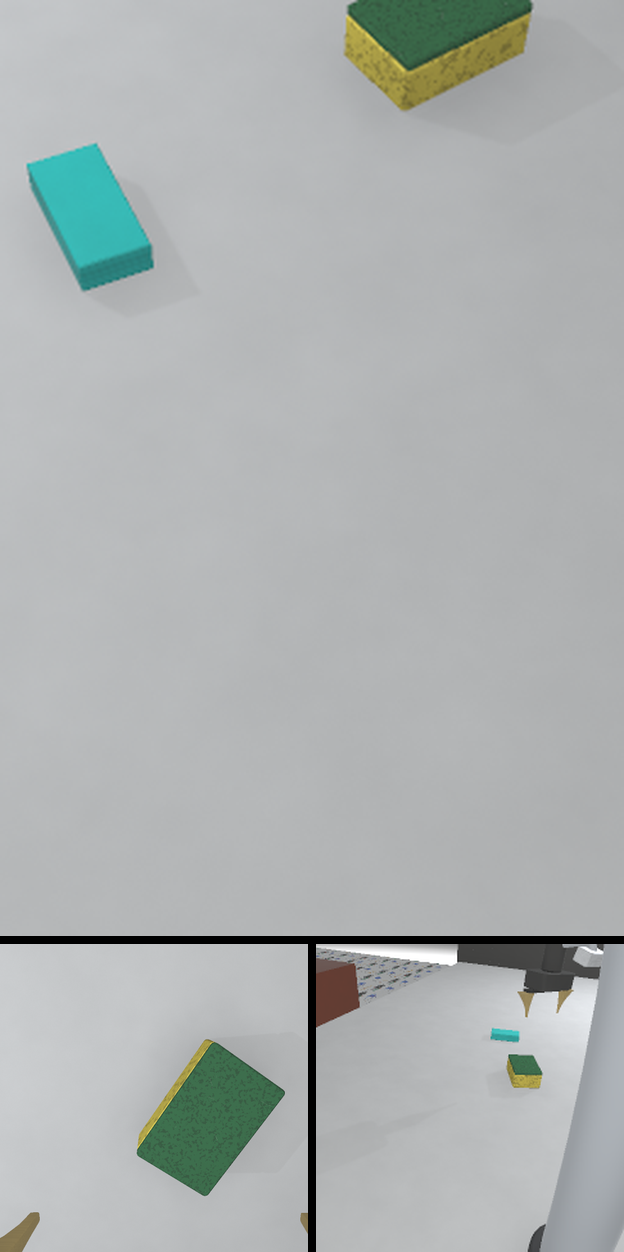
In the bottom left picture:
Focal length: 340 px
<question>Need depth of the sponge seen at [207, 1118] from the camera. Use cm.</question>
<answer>22 centimeters from the camera.</answer>
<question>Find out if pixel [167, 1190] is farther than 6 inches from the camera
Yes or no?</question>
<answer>yes</answer>
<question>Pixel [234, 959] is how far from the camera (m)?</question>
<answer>0.23 meters, roughly.</answer>
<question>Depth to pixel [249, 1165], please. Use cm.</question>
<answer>Close to 27 centimeters.</answer>
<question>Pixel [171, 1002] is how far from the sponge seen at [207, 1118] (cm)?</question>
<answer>Roughly 8 centimeters.</answer>
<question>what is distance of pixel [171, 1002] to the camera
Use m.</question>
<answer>It's 0.24 meters away.</answer>
